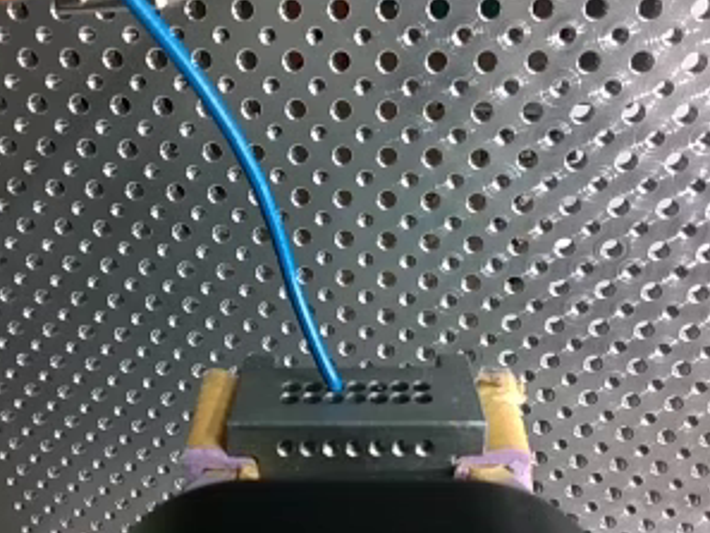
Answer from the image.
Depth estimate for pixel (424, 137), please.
I'd say 31.3 centimeters.
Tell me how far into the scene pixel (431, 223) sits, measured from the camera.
Close to 32.8 centimeters.
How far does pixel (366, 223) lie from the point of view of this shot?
Roughly 33.6 centimeters from the viewpoint.
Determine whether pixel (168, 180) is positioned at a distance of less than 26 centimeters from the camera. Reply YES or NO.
NO.
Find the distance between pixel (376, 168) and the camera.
It's about 32.1 centimeters away.
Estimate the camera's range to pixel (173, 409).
I'd estimate 39.5 centimeters.
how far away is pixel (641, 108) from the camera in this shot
29.9 centimeters.
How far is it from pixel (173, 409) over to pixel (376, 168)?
Looks like 18.0 centimeters.
